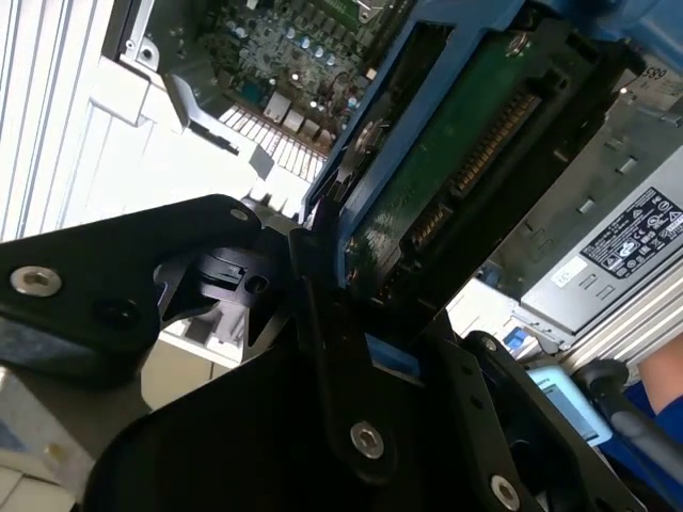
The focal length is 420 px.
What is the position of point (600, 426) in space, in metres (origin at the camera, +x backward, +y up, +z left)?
(-0.636, -0.262, -0.396)

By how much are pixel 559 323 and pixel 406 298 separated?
30.4cm

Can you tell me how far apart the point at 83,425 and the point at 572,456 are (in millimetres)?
93

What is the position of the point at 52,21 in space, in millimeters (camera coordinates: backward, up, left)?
(-397, 221, 273)

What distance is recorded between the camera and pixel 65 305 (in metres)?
0.065

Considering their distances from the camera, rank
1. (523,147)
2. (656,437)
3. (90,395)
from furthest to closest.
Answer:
(656,437) → (523,147) → (90,395)

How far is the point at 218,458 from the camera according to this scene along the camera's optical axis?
0.201 ft

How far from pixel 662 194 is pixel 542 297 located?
0.109 metres

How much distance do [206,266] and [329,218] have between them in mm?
47

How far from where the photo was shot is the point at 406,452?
0.077m

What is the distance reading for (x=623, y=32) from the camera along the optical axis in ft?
0.255

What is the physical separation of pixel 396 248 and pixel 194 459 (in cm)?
6.3

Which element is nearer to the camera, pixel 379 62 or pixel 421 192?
pixel 421 192

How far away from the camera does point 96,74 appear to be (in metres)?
0.261

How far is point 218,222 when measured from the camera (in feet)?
0.341

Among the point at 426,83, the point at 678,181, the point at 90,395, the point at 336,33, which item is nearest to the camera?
the point at 90,395

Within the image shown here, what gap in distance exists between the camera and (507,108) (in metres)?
0.086

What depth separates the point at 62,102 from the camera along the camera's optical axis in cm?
43.6

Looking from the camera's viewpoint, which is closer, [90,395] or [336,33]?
[90,395]

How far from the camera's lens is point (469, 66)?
0.099 metres

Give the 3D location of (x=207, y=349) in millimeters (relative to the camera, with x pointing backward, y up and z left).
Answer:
(-604, -137, 189)

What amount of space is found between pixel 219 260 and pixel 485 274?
11.40 inches
